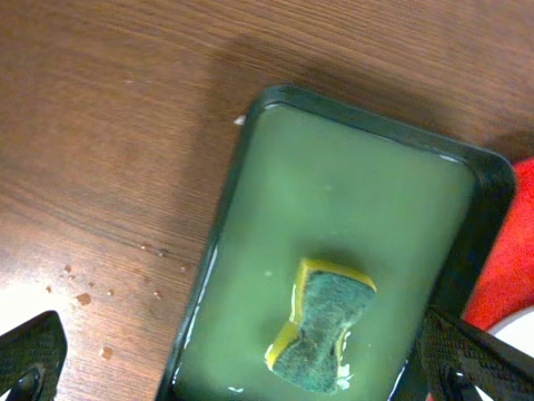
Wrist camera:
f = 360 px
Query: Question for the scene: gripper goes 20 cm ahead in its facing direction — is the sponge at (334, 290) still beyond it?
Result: no
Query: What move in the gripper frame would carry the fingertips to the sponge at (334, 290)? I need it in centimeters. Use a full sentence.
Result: It's 6.5 cm to the right, 10.0 cm down and 13.6 cm forward.
